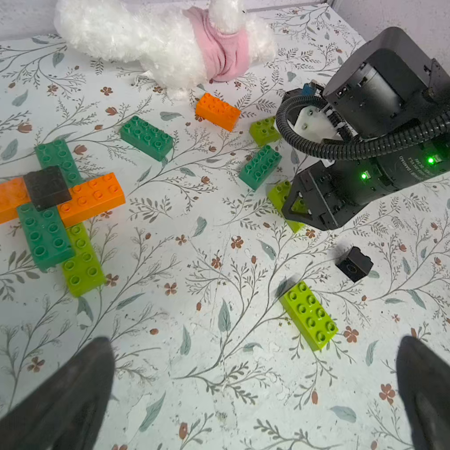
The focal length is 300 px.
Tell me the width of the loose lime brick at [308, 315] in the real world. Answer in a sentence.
My estimate is 0.037 m.

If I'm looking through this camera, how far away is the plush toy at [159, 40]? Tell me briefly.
Somewhere near 0.392 m.

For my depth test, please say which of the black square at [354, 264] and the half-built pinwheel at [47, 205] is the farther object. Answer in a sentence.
It would be the black square.

